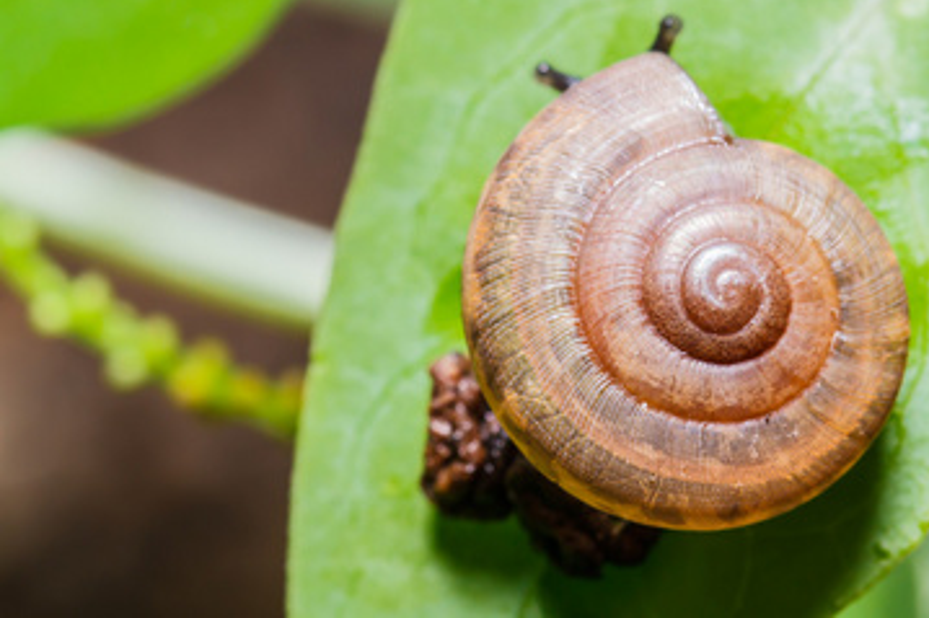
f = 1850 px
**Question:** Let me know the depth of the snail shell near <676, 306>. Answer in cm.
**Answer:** 8.3 cm

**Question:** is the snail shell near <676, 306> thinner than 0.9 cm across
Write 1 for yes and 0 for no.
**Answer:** 0

